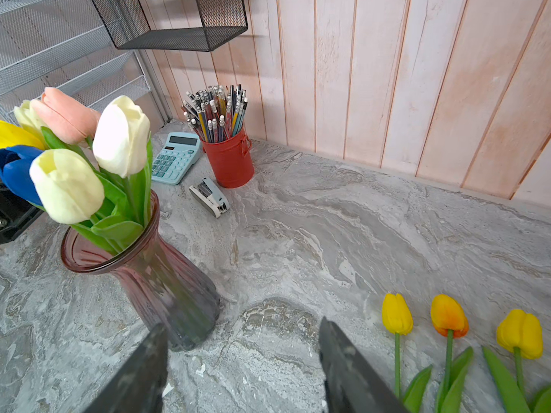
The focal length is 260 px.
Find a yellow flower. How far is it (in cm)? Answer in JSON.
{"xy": [520, 330], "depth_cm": 27.0}
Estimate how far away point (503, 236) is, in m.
0.370
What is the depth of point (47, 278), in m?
0.523
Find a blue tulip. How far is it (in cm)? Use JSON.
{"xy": [20, 161], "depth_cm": 18.1}
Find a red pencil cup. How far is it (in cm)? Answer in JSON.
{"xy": [229, 158], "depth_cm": 52.5}
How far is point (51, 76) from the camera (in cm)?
62.4
